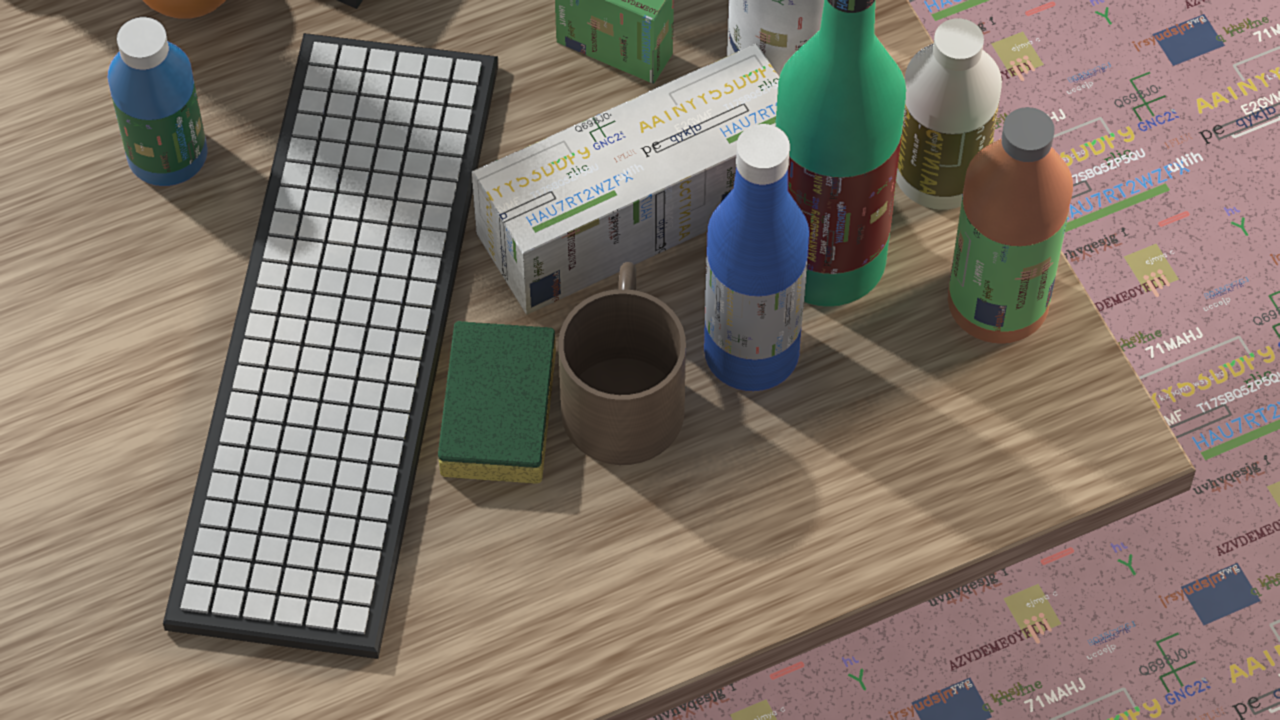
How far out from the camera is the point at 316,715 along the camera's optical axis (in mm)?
1991

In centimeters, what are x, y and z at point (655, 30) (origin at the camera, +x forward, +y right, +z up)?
(216.5, 1.0, 21.2)

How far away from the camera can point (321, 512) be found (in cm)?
204.2

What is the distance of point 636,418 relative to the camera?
6.643ft

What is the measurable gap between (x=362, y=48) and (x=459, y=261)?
16.8cm

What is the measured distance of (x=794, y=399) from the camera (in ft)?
6.881

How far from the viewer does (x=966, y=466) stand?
207.4 centimetres

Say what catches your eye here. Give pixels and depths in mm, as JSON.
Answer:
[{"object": "keyboard", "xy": [334, 349], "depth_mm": 2099}, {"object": "bottle", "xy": [1010, 231], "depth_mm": 2004}]

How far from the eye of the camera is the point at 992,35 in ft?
10.447

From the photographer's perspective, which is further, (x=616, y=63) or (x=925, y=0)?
(x=925, y=0)

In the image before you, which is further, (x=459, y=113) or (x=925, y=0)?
(x=925, y=0)

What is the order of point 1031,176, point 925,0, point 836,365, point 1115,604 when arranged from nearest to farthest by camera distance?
point 1031,176, point 836,365, point 1115,604, point 925,0

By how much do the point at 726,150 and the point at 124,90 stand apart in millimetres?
376

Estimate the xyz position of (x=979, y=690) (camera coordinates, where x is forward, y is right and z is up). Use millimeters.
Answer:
(2848, 287, -279)

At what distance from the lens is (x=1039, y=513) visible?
2.058m

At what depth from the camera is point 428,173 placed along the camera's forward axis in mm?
2162

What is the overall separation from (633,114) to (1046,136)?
28.6 centimetres

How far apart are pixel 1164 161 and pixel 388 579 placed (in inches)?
51.28
